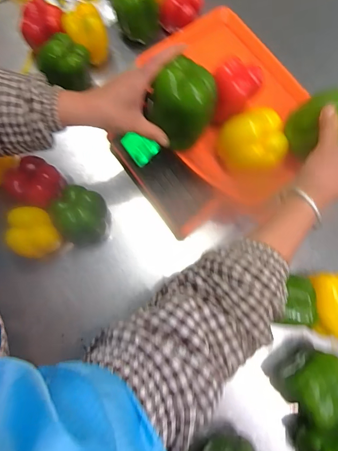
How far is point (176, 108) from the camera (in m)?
0.37
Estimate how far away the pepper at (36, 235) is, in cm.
49.1
